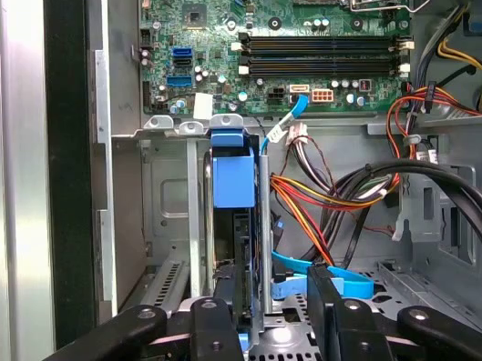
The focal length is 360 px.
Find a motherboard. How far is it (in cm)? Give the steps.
Pixel: (251, 25)
Opposite edges: (140, 20), (409, 20)
Apparent size = 409 − 140 = 269 px
Actual size ≈ 24.6 cm
Depth = focal length × actual size ÷ apparent size = 360 × 24.6 ÷ 269 = 32.9 cm
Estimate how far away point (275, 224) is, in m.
0.329
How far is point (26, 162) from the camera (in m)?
0.338
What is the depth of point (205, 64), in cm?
32.6
